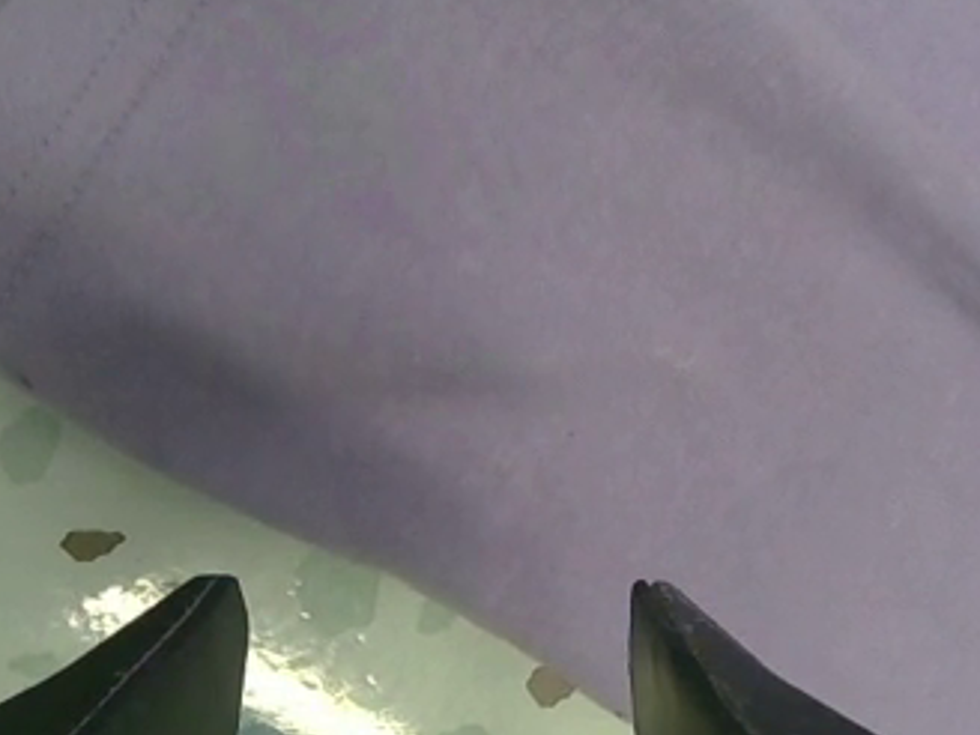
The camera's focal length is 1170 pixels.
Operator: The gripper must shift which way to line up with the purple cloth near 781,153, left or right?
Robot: Right, I think.
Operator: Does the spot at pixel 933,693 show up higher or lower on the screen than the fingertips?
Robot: In the camera image, the spot at pixel 933,693 appears lower than the fingertips.
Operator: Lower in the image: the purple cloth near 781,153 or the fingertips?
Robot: In the image, the fingertips appear lower than the purple cloth near 781,153.
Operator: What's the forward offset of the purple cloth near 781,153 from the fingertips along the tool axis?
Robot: Around 0.088 meters forward.
